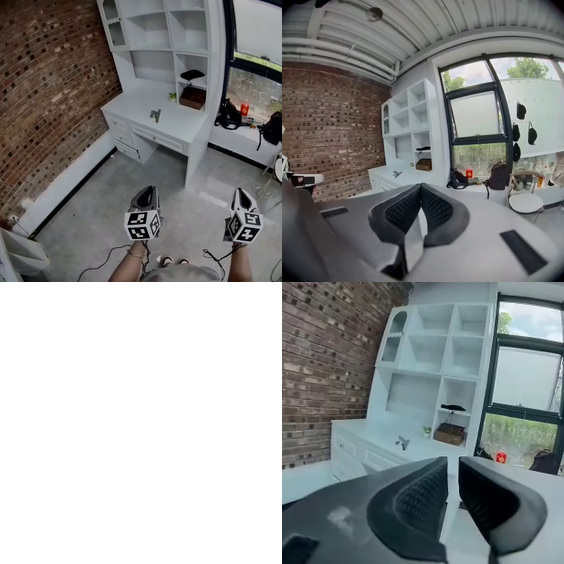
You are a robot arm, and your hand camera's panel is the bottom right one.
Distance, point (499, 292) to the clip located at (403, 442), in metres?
2.044 m.
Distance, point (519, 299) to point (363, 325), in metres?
1.897 m.
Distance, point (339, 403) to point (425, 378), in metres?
0.847 m.
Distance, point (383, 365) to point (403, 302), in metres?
0.948 m.
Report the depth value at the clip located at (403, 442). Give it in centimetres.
85.8 cm.
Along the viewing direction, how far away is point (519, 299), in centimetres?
100.8 cm.
